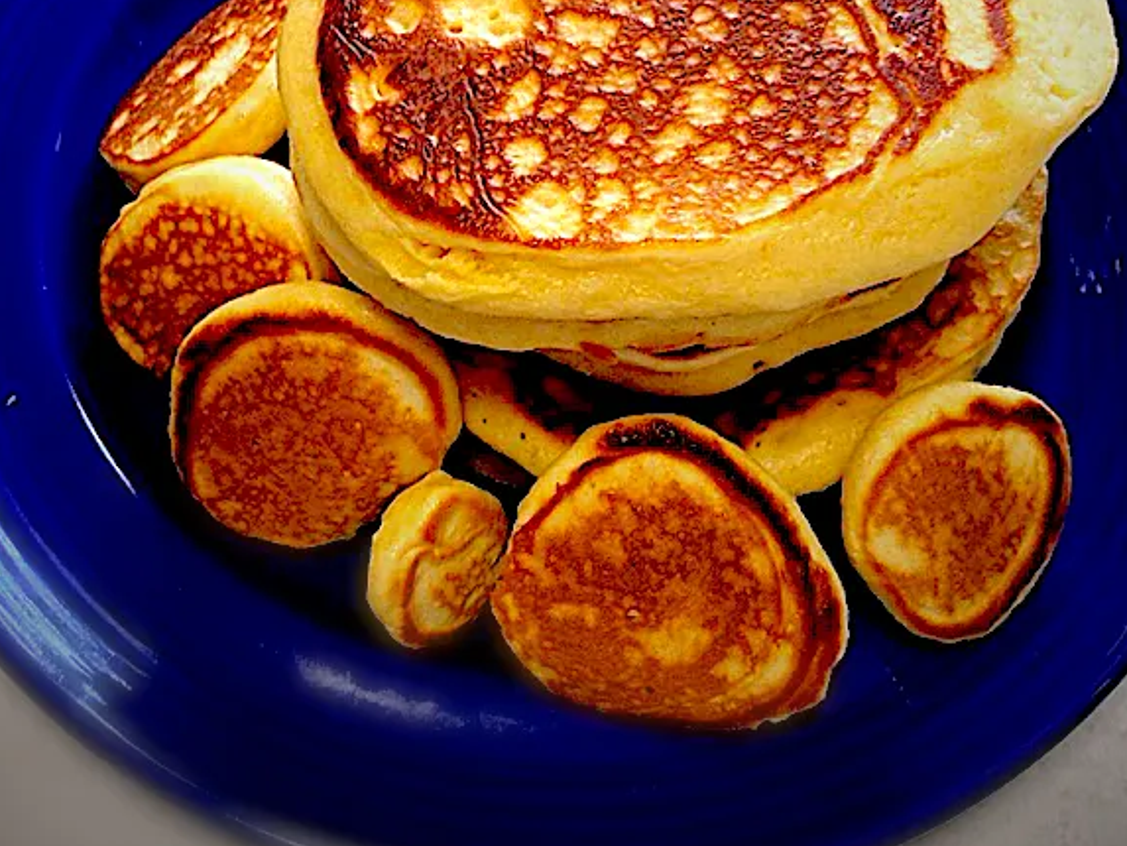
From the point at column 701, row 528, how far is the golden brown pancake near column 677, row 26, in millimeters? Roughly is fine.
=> It's about 99 mm.
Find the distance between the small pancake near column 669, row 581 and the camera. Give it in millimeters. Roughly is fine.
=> Roughly 431 mm from the viewpoint.
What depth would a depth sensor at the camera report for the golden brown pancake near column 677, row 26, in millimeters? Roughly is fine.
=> About 449 mm from the camera.
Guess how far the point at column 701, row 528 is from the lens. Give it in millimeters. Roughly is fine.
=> I'd say 431 mm.
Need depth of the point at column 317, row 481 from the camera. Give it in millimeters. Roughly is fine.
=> It's about 448 mm away.
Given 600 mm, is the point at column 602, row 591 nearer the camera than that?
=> yes
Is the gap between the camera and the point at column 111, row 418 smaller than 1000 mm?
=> yes
